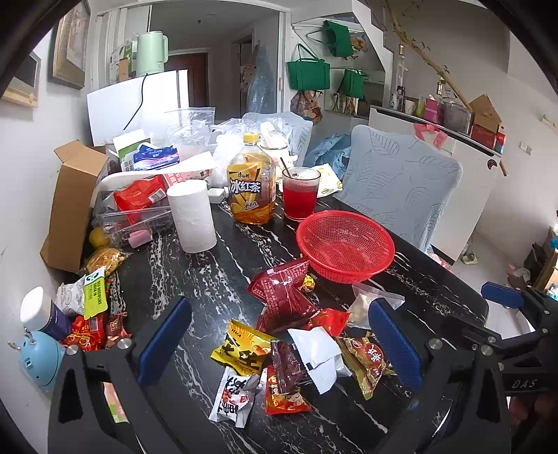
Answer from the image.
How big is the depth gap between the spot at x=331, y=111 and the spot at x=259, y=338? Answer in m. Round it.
1.9 m.

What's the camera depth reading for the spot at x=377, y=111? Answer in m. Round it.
1.4 m.

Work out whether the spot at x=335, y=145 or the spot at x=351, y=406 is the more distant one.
The spot at x=335, y=145.

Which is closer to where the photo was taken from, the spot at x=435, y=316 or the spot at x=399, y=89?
The spot at x=435, y=316.

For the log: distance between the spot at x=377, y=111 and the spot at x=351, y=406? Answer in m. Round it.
1.9 m.

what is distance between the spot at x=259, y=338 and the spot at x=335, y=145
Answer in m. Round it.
1.9 m.

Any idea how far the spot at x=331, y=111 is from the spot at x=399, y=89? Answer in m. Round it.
0.9 m.

